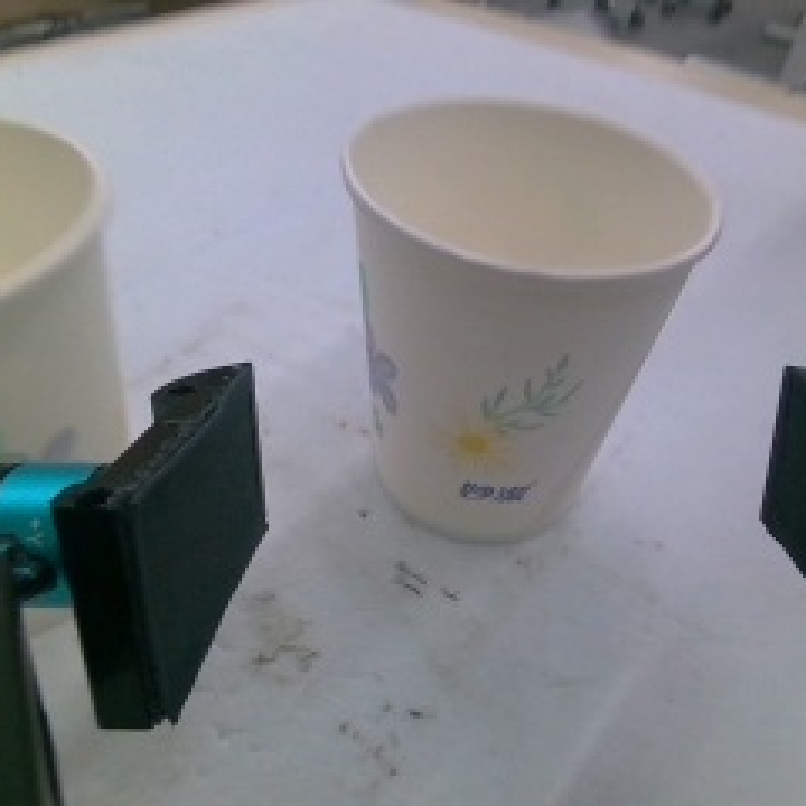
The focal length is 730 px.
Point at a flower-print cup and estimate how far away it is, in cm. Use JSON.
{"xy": [535, 223], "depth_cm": 16.8}
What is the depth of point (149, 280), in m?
0.238
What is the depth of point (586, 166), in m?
0.158
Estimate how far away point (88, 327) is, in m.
0.120
